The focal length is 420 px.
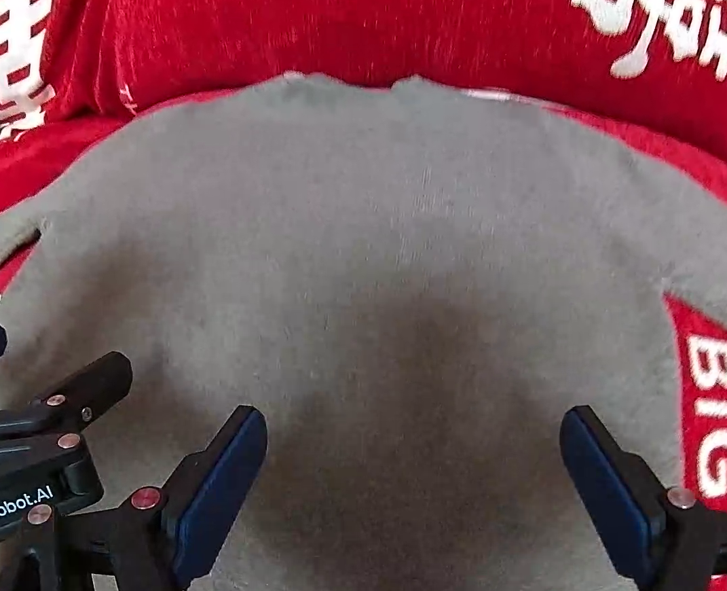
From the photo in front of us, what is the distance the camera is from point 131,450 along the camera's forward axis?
0.523ft

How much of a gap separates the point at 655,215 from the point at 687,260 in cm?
4.0

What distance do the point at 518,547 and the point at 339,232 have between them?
174 millimetres

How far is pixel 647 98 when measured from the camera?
0.922 ft

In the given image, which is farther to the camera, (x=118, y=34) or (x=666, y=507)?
(x=118, y=34)

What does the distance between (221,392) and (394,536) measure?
9.4 centimetres

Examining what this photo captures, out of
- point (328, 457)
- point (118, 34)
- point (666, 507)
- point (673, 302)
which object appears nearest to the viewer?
point (666, 507)

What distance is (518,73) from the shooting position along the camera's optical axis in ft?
1.014

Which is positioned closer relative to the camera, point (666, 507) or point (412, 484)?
point (666, 507)

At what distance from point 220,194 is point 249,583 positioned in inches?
8.68

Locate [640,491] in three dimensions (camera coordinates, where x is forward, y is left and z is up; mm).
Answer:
(65, -55, -41)

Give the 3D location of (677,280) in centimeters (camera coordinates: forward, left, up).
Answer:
(18.1, -17.0, 0.9)

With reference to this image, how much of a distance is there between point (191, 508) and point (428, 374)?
0.116 m

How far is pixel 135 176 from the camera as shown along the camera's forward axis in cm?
28.6

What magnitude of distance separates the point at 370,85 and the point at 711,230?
12.32 inches

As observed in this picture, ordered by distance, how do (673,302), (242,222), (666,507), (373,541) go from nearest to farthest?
1. (666,507)
2. (373,541)
3. (673,302)
4. (242,222)

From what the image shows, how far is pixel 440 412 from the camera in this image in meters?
0.158

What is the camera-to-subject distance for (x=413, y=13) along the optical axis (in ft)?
0.934

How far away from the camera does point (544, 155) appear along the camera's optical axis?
25.6cm

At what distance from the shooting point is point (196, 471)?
3.24 inches

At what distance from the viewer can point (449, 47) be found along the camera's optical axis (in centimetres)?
30.5

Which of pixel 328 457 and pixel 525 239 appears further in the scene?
pixel 525 239

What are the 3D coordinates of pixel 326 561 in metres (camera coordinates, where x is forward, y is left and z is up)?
(0.130, 0.016, -0.096)
